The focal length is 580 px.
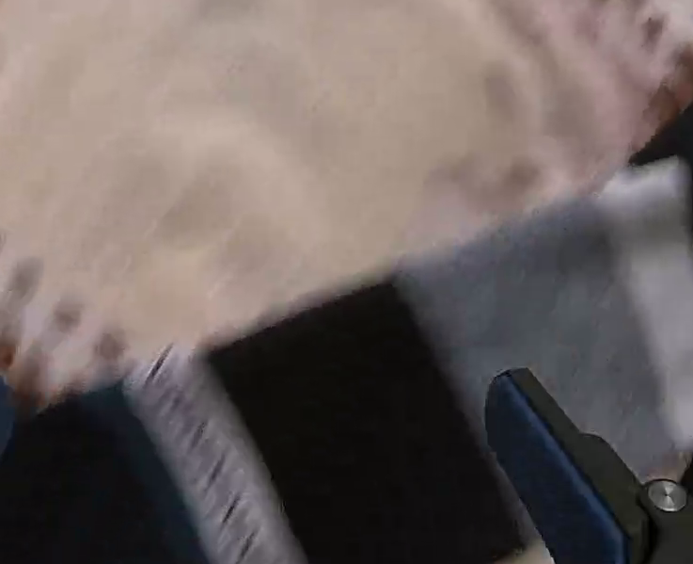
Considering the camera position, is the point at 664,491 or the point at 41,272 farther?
the point at 41,272

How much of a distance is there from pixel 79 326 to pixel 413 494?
115 mm

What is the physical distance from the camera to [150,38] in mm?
172

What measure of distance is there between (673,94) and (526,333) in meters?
0.112

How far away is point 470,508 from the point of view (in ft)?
0.547

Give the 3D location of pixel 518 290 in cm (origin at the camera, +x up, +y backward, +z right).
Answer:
(-0.3, -16.2, 5.0)

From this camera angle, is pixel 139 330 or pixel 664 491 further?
pixel 139 330

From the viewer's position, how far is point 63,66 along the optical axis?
17.0 centimetres

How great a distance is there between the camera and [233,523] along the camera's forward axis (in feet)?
0.531

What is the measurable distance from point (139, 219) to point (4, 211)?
0.050 m

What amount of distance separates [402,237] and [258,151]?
5.1cm

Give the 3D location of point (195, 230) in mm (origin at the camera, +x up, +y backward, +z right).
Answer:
(15, -170, -46)

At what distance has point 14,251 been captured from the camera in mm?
169

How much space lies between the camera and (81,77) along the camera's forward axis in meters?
0.170

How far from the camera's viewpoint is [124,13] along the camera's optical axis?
172mm

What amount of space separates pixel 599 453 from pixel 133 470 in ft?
0.426

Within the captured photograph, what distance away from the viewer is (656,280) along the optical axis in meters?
0.167

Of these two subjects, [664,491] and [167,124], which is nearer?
[664,491]

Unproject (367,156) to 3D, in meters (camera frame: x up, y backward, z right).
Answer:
(0.038, -0.174, 0.007)

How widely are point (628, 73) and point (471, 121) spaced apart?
68 mm

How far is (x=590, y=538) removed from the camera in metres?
0.079
